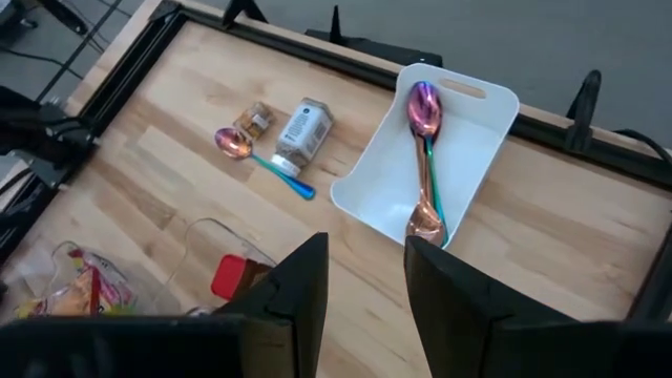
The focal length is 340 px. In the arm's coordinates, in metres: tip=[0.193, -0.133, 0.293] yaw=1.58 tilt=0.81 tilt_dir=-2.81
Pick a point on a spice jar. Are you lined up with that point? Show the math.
Spice jar: pixel (299, 128)
Spot straight below the gripper: (434, 310)
Error right in the picture ≈ -0.152 m
Error up in the picture ≈ 0.236 m
Picture right, in the arm's axes = (cos(yaw), sin(yaw)) = (cos(1.58), sin(1.58)) = (-0.009, 1.000)
Picture up, in the arm's axes = (-sin(yaw), cos(yaw)) = (-1.000, -0.009)
Move = error right · picture right + error up · picture up = -0.152 · (-0.009, 1.000) + 0.236 · (-1.000, -0.009) = (-0.235, -0.154) m
Goal = tip + move = (0.193, -0.133) + (-0.235, -0.154) = (-0.042, -0.287) m
Distance to move = √((-0.235)² + (-0.154)²) = 0.281 m
Lined up (within 0.02 m)? 0.281 ≥ 0.02, so no
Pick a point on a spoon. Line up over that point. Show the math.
Spoon: pixel (299, 188)
Spot straight below the gripper: (434, 310)
Error right in the picture ≈ -0.166 m
Error up in the picture ≈ 0.166 m
Picture right, in the arm's axes = (cos(yaw), sin(yaw)) = (cos(1.58), sin(1.58)) = (-0.009, 1.000)
Picture up, in the arm's axes = (-sin(yaw), cos(yaw)) = (-1.000, -0.009)
Move = error right · picture right + error up · picture up = -0.166 · (-0.009, 1.000) + 0.166 · (-1.000, -0.009) = (-0.165, -0.167) m
Goal = tip + move = (0.193, -0.133) + (-0.165, -0.167) = (0.028, -0.300) m
Distance to move = √((-0.165)² + (-0.167)²) = 0.235 m
Lined up before moving (within 0.02 m)? 0.235 ≥ 0.02, so no
